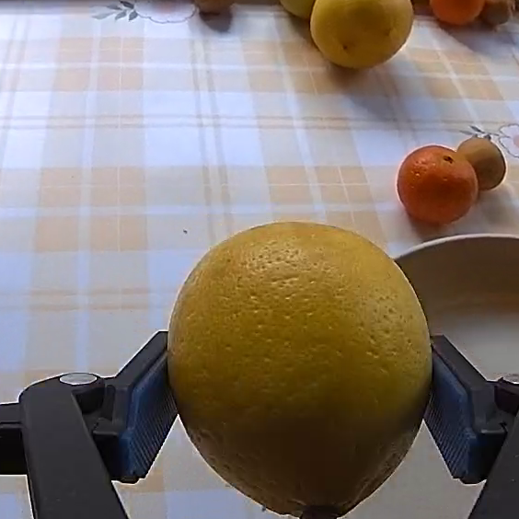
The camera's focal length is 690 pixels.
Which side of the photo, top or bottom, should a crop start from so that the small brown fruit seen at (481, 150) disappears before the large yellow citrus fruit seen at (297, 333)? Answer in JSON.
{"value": "top"}
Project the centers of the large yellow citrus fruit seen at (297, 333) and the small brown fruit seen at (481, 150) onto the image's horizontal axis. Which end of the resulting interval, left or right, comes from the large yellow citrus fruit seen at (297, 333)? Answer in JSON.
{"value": "left"}
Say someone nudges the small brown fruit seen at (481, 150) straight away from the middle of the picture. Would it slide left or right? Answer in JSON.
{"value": "right"}
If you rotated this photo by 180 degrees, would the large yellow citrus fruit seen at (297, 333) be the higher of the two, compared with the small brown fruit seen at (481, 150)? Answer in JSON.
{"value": "yes"}
